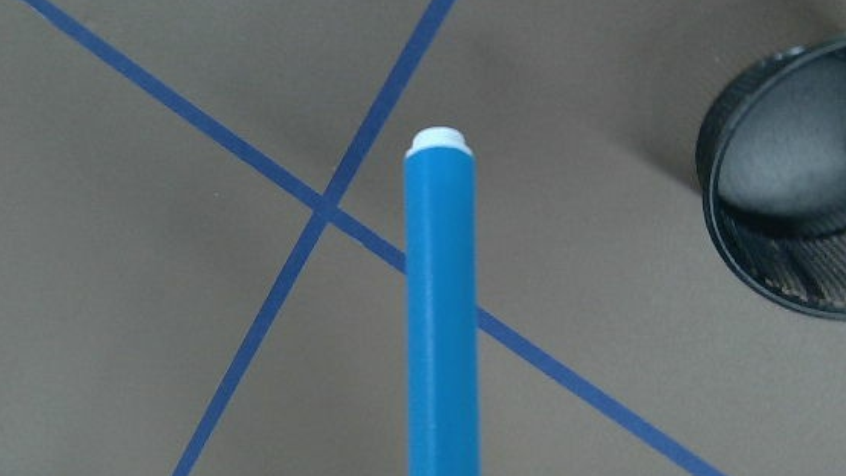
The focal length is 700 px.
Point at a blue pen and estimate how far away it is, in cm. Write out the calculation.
Location: (439, 167)
Opposite edges: (409, 402), (476, 401)
Apparent span = √((476 - 409)² + (402 - 401)²) = 67 px
True span ≈ 1.4 cm
Depth = focal length × true span / apparent span = 700 × 1.4 / 67 = 14.6 cm
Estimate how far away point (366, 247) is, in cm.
38.1
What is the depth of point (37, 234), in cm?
45.5
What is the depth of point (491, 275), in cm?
36.2
